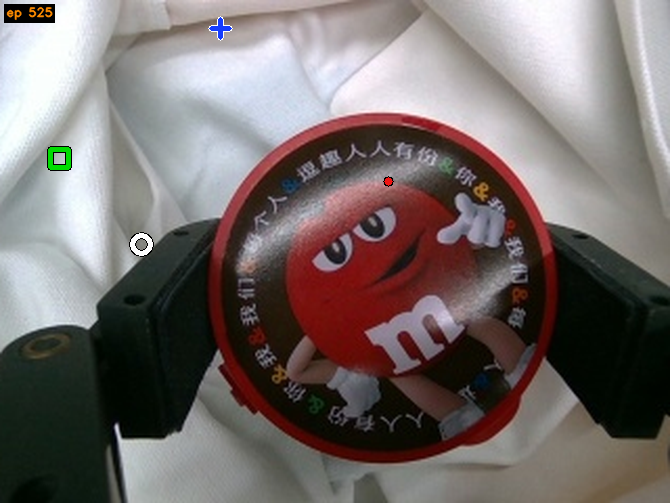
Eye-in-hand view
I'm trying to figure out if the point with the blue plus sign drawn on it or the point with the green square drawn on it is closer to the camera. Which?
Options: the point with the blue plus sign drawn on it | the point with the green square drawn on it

the point with the green square drawn on it

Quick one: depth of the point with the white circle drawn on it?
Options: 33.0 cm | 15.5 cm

15.5 cm

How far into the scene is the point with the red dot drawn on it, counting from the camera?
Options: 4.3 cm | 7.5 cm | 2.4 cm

7.5 cm

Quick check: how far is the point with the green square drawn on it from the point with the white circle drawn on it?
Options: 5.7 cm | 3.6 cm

3.6 cm

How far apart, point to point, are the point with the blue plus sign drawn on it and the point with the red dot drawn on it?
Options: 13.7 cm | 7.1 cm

13.7 cm

